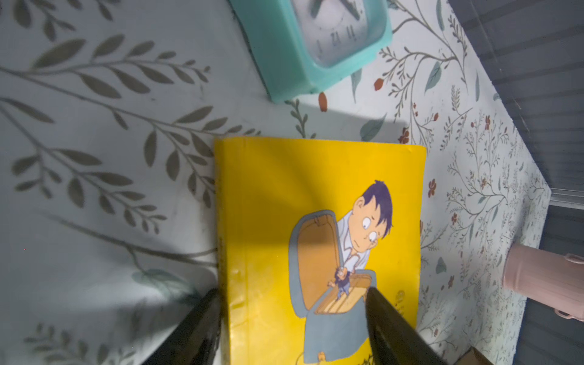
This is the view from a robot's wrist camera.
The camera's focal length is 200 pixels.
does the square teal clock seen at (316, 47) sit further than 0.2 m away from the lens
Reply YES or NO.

NO

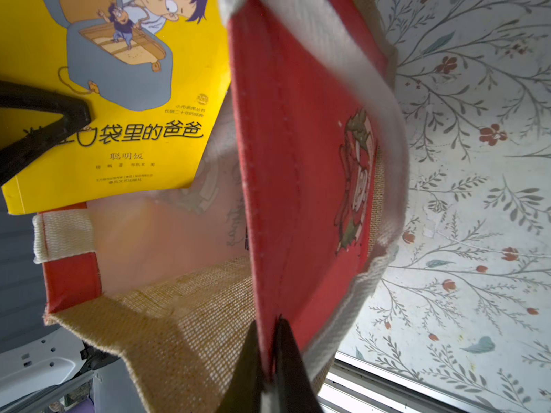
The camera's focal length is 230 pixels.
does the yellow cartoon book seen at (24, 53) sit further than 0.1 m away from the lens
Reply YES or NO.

YES

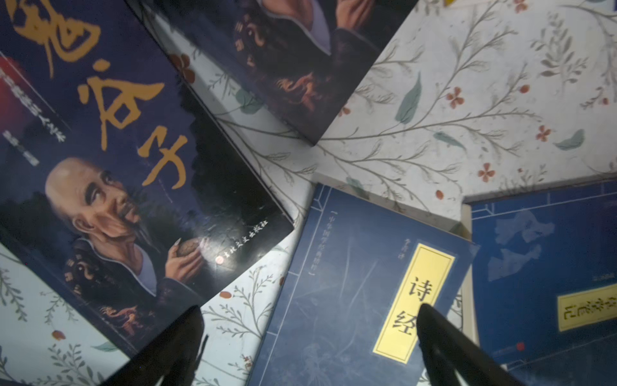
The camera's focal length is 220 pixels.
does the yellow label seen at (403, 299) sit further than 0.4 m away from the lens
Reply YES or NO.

NO

